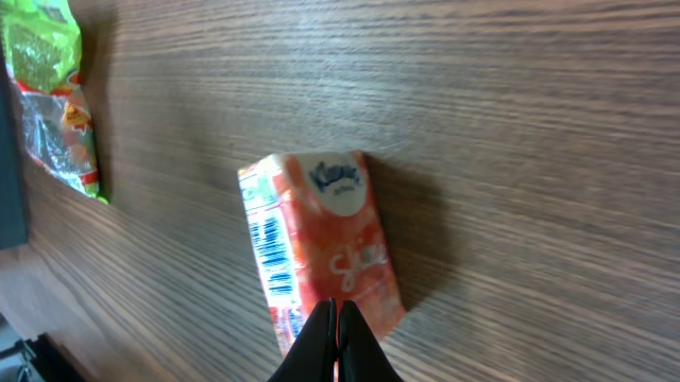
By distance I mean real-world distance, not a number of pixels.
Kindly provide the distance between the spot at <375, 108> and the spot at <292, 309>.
Roughly 0.084 m.
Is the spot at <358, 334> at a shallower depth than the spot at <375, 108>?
Yes.
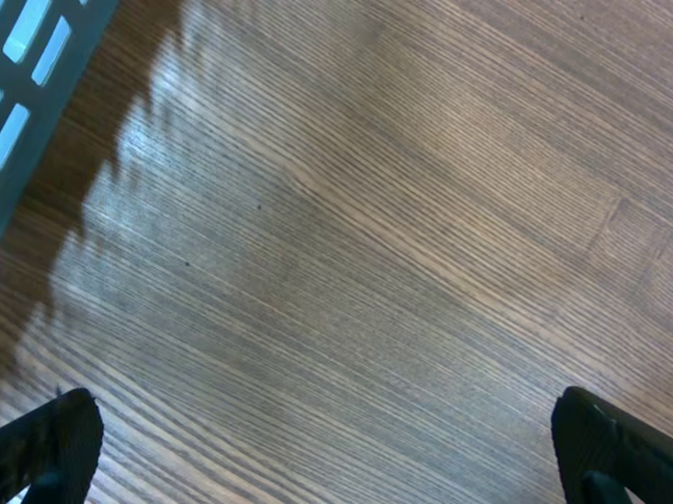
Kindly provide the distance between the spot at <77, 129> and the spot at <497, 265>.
Roughly 0.225 m.
